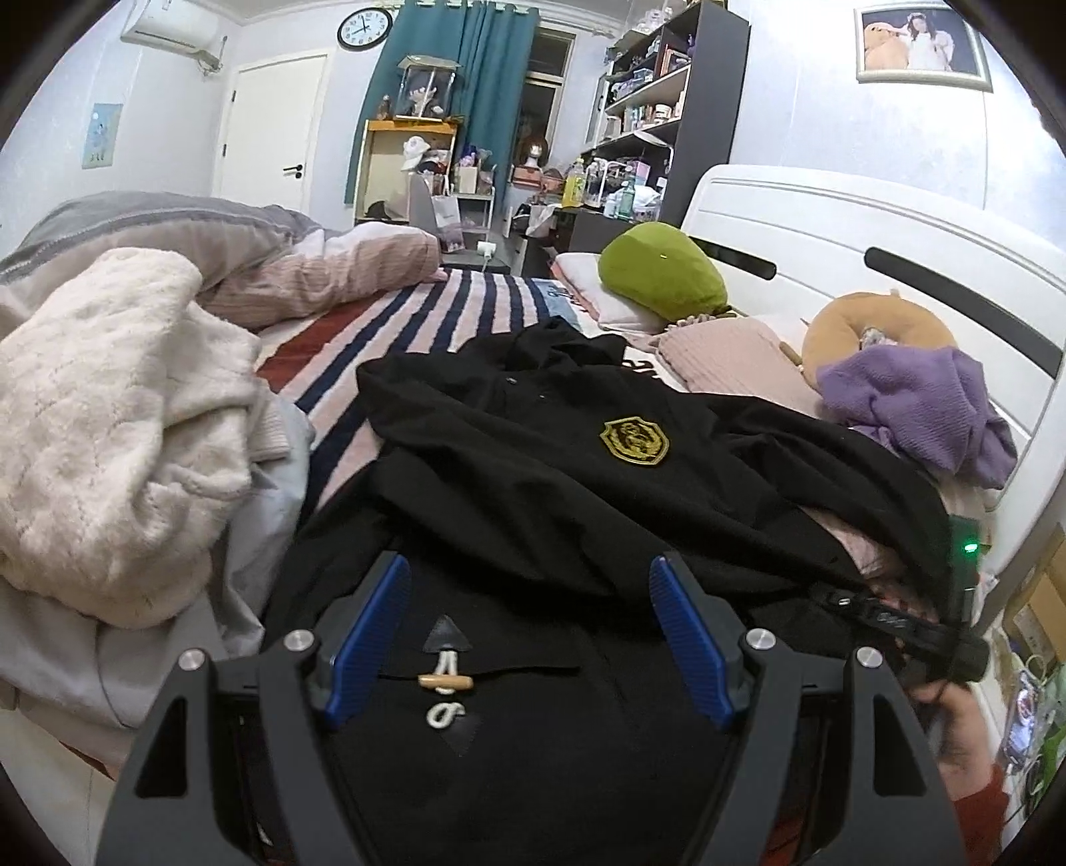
Looking through the camera, the wooden toggle is about 20.6 cm away.
Looking through the camera, the green cushion is about 88.3 cm away.
Looking through the camera, the large black coat is about 32.5 cm away.
Looking through the camera, the yellow badge is about 49.4 cm away.
Looking through the camera, the orange neck pillow is about 56.4 cm away.
The true width of the yellow badge is 8.7 cm.
